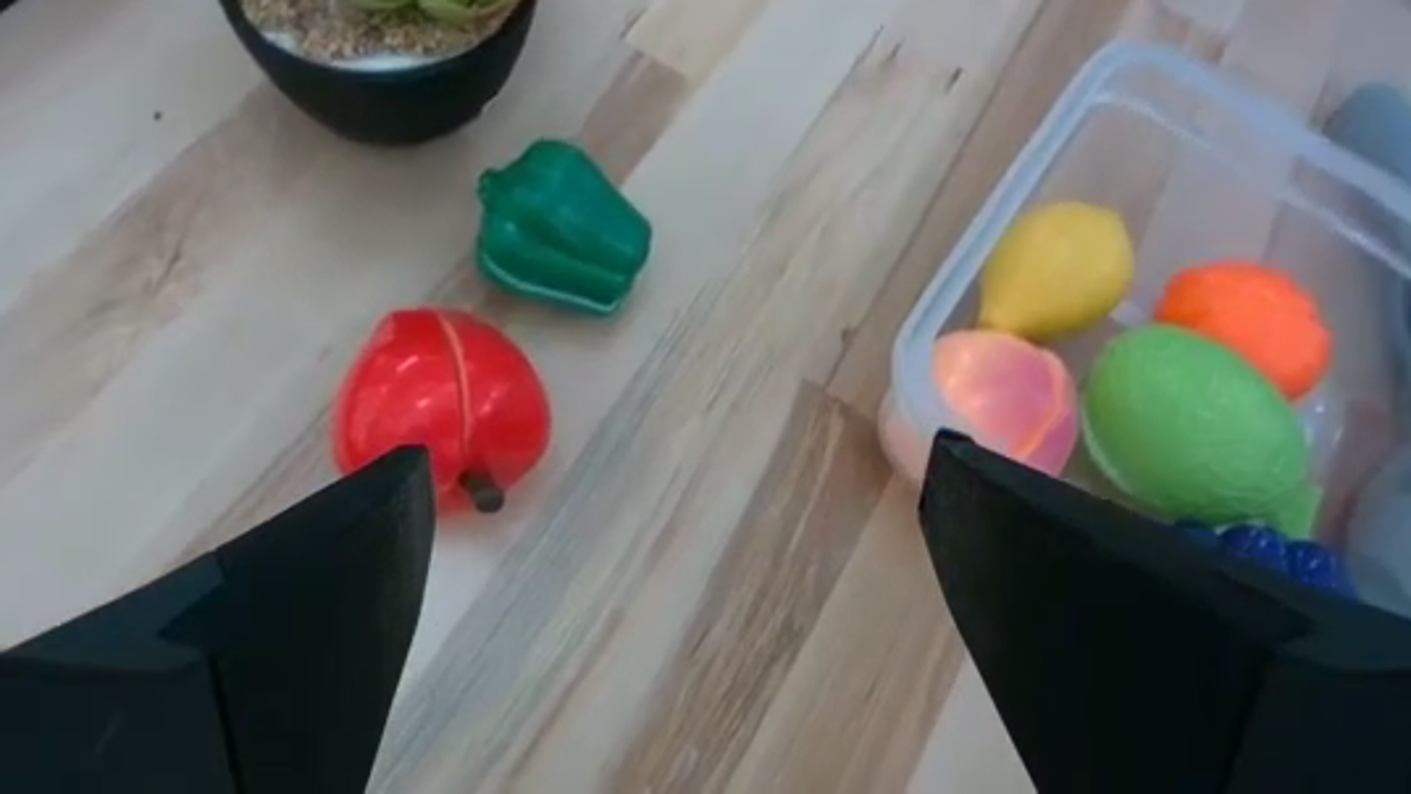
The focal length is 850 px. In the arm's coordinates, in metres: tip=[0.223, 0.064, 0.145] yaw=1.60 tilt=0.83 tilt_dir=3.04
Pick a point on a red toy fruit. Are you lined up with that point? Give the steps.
Red toy fruit: at (442, 390)
Where the gripper would land if it went straight down: (554, 639)
Error right in the picture ≈ -0.035 m
Error up in the picture ≈ 0.054 m
Picture right, in the arm's axes = (cos(yaw), sin(yaw)) = (cos(1.60), sin(1.60)) = (-0.029, 1.000)
Picture up, in the arm's axes = (-sin(yaw), cos(yaw)) = (-1.000, -0.029)
Move = error right × picture right + error up × picture up = -0.035 × (-0.029, 1.000) + 0.054 × (-1.000, -0.029) = (-0.053, -0.037) m
Target = tip + move = (0.223, 0.064) + (-0.053, -0.037) = (0.170, 0.027) m
Distance to move = √((-0.053)² + (-0.037)²) = 0.065 m
Lined up (within 0.02 m)? 0.065 ≥ 0.02, so no
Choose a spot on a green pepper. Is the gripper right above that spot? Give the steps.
Green pepper: at (566, 232)
Where the gripper would land if it went straight down: (554, 639)
Error right in the picture ≈ -0.003 m
Error up in the picture ≈ 0.111 m
Picture right, in the arm's axes = (cos(yaw), sin(yaw)) = (cos(1.60), sin(1.60)) = (-0.029, 1.000)
Picture up, in the arm's axes = (-sin(yaw), cos(yaw)) = (-1.000, -0.029)
Move = error right × picture right + error up × picture up = -0.003 × (-0.029, 1.000) + 0.111 × (-1.000, -0.029) = (-0.111, -0.006) m
Target = tip + move = (0.223, 0.064) + (-0.111, -0.006) = (0.112, 0.058) m
Distance to move = √((-0.111)² + (-0.006)²) = 0.111 m
Lined up (within 0.02 m)? 0.111 ≥ 0.02, so no
